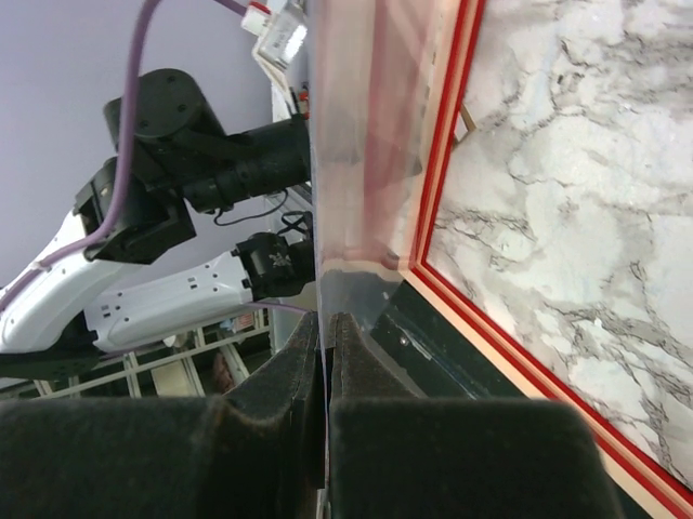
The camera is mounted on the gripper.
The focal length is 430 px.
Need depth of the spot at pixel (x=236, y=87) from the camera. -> 73.3 cm
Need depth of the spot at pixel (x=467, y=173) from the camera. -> 38.0 cm
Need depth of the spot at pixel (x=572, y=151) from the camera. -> 29.0 cm
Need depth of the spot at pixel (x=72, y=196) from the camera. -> 68.1 cm
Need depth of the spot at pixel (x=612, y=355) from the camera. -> 30.2 cm
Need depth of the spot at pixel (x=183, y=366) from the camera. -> 281.0 cm
